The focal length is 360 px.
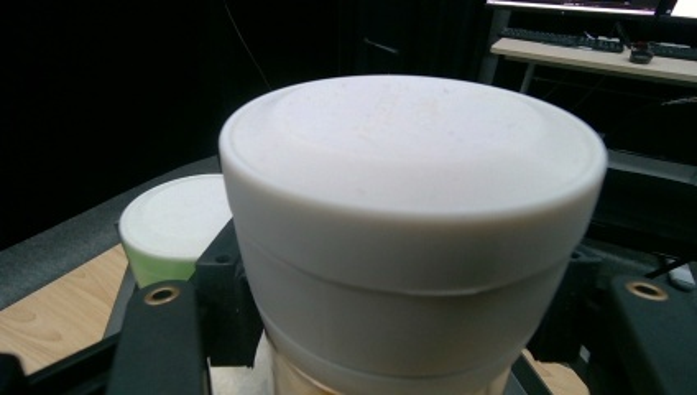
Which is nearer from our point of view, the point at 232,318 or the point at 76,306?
the point at 232,318

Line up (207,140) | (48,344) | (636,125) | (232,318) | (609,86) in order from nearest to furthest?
(232,318), (48,344), (636,125), (207,140), (609,86)

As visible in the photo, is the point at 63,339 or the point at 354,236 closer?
the point at 354,236

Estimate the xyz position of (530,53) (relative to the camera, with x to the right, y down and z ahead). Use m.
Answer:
(0.679, -0.535, 1.324)

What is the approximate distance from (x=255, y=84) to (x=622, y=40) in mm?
1537

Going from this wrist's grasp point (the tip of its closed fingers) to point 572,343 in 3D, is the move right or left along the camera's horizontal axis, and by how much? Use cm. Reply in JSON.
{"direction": "right", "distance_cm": 3.9}

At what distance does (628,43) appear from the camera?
4.894ft

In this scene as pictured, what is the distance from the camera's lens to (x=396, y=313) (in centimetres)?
4.9

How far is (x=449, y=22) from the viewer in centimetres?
198.6

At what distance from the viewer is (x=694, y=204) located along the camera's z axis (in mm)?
1024

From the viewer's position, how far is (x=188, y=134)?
1171 millimetres

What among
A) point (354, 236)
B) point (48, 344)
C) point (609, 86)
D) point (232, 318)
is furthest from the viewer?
point (609, 86)

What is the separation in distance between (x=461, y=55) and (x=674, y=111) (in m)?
1.448

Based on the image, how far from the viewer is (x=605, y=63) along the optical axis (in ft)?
3.950

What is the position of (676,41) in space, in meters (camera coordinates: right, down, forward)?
(1.362, -0.643, 1.477)

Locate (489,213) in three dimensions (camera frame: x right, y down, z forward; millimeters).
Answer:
(17, 2, 43)

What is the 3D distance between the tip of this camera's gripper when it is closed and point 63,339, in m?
0.380

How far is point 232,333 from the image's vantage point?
0.072 m

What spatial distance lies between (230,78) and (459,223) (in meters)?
1.290

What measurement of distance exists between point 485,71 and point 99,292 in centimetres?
227.0

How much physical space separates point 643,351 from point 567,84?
208.9cm

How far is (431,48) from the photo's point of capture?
6.699 feet

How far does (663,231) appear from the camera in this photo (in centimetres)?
93.4

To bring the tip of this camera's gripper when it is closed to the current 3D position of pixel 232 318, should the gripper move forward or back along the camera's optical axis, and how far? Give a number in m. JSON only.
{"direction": "back", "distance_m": 0.041}

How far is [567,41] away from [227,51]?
51.47 inches

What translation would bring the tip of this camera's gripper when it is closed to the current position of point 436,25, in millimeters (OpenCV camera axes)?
(484, -961, 1868)

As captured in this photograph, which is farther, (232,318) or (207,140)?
(207,140)
